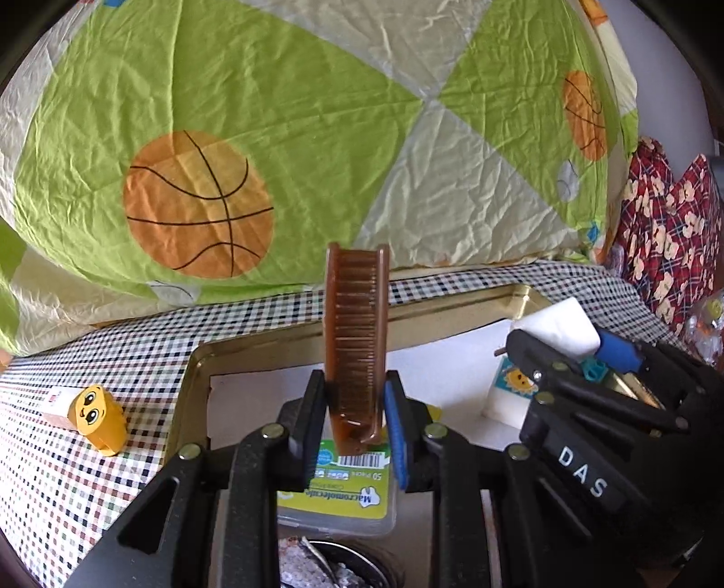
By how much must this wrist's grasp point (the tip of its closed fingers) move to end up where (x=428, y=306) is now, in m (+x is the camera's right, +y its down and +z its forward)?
(0.059, -0.037, 0.084)

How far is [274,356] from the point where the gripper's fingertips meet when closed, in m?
0.093

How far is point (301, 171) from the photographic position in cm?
22.9

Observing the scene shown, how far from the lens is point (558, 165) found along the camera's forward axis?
10.89 inches

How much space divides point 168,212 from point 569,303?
0.329m

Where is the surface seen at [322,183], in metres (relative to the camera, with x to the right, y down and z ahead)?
(-0.029, -0.118, 0.240)

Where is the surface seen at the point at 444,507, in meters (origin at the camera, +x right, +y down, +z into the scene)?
(0.021, 0.045, 0.049)

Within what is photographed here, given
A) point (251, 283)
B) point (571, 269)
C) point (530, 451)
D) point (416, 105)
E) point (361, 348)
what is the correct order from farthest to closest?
1. point (571, 269)
2. point (251, 283)
3. point (416, 105)
4. point (361, 348)
5. point (530, 451)

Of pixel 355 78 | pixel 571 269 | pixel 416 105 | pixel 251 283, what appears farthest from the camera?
pixel 571 269

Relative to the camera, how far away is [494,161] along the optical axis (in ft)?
0.857

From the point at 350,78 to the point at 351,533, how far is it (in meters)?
0.328

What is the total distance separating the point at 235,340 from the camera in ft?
0.604

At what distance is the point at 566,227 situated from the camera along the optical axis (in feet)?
1.089

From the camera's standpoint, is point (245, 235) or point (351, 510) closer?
point (351, 510)

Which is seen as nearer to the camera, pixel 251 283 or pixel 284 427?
pixel 284 427

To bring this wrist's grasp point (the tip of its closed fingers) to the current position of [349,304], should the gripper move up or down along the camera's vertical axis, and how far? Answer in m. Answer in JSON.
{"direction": "up", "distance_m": 0.037}

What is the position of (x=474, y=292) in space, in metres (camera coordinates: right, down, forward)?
(0.104, -0.015, 0.223)

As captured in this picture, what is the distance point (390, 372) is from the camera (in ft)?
0.387

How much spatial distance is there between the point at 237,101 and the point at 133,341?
291mm

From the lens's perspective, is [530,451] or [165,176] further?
[165,176]

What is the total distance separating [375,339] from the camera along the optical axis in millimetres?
103

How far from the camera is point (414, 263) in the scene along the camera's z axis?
323 millimetres

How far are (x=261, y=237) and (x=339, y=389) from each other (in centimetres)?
19.8

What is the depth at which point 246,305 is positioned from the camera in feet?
1.034

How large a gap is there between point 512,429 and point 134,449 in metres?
0.286

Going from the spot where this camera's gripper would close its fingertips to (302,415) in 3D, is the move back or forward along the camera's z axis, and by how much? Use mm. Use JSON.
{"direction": "back", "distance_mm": 44}
